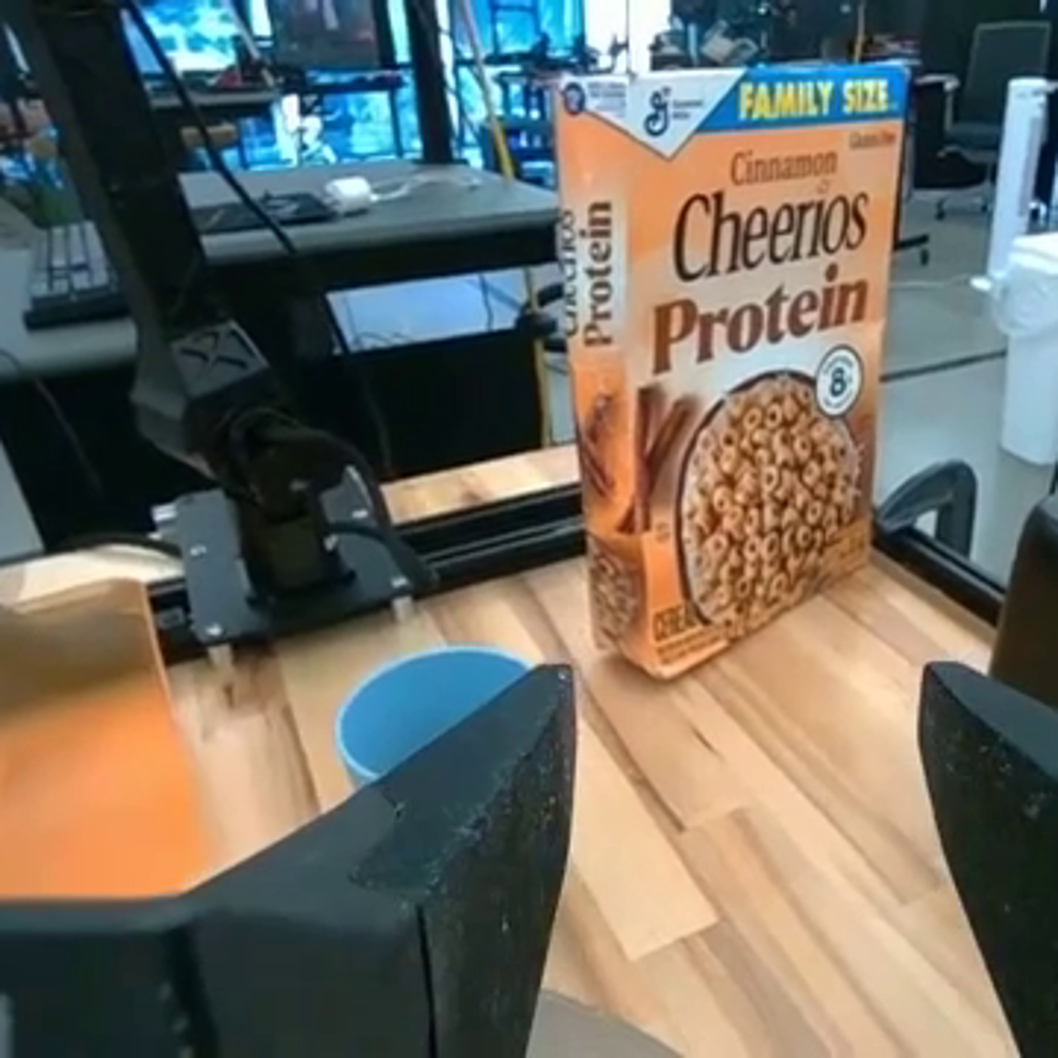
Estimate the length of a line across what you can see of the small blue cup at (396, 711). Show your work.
True size ≈ 6.8 cm
Edge pixels: (339, 751), (489, 648)
Size in pixels = √((489 - 339)² + (751 - 648)²) = 182 px
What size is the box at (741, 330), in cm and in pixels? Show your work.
True size ≈ 29.0 cm
Edge pixels: (730, 72), (754, 627)
Size in pixels = √((754 - 730)² + (627 - 72)²) = 556 px
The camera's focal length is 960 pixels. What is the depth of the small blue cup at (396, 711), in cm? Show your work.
Depth = focal length × true size / size in pixels = 960 × 6.8 / 182 = 35.9 cm
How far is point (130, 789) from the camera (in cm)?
45.0
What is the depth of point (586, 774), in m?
0.461
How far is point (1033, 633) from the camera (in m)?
0.367
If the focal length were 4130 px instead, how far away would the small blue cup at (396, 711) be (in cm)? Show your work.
Depth = focal length × true size / size in pixels = 4130 × 6.8 / 182 = 154.3 cm
